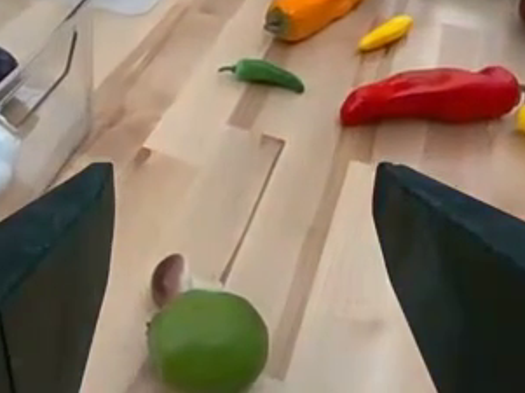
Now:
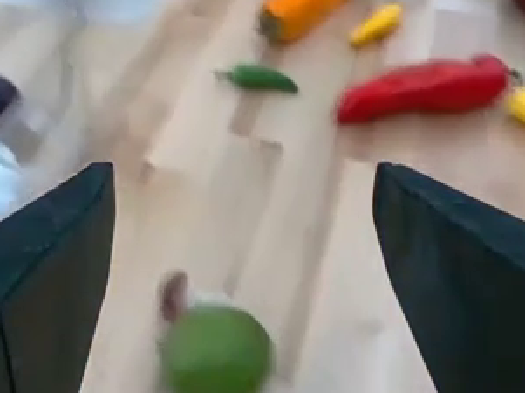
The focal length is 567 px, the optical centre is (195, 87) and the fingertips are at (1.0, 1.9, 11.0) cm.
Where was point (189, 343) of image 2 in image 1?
[180, 325]
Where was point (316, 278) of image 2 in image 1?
[314, 271]
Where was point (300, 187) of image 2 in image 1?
[301, 183]
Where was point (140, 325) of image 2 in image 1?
[130, 305]
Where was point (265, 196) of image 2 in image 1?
[265, 188]
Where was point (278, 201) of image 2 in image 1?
[277, 194]
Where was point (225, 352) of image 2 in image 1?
[218, 336]
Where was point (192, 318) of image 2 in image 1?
[185, 301]
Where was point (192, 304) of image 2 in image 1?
[186, 288]
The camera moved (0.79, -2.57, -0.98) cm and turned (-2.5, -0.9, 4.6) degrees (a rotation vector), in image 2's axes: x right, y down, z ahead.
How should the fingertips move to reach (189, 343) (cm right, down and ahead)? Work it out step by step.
Match in image 1: (180, 325)
Lens distortion: small
Corrected for the turn = (180, 325) rotated by (2.5, 0.9, -4.6) degrees = (207, 296)
Disparity in y = 296 - 343 = -47 px
Pixels from centre = 296 - 87 = 209 px
Depth = (focal length * move down - pixels from centre * move ahead) / disparity = (567 * (-2.57) - 209 * (-0.98)) / (-47) = (-1457.19 - (-204.82)) / (-47) = -1252.37 / (-47) = 26.6 cm
Right of the camera = (x - centre x) * depth / focal length = (189 - 195) * 26.6 / 567 = -0.3 cm
Down from the camera = (y - centre y) * depth / focal length = (343 - 87) * 26.6 / 567 = 12.0 cm
From the fingertips = (right, down, depth) - fingertips = (-0.3, 12.0, 26.6) - (1.0, 1.9, 11.0) = (-1.3, 10.1, 15.6) cm
Between the fingers? no
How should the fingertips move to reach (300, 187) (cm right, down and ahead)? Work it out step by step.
Match in image 1: (301, 183)
Lens distortion: small
Corrected for the turn = (301, 183) rotated by (2.5, 0.9, -4.6) degrees = (316, 149)
Disparity in y = 149 - 187 = -38 px
Pixels from centre = 149 - 87 = 62 px
Depth = (focal length * move down - pixels from centre * move ahead) / disparity = (567 * (-2.57) - 62 * (-0.98)) / (-38) = (-1457.19 - (-60.76)) / (-38) = -1396.43 / (-38) = 36.7 cm
Right of the camera = (x - centre x) * depth / focal length = (300 - 195) * 36.7 / 567 = 6.8 cm
Down from the camera = (y - centre y) * depth / focal length = (187 - 87) * 36.7 / 567 = 6.5 cm
From the fingertips = (right, down, depth) - fingertips = (6.8, 6.5, 36.7) - (1.0, 1.9, 11.0) = (5.8, 4.6, 25.7) cm
Between the fingers? no
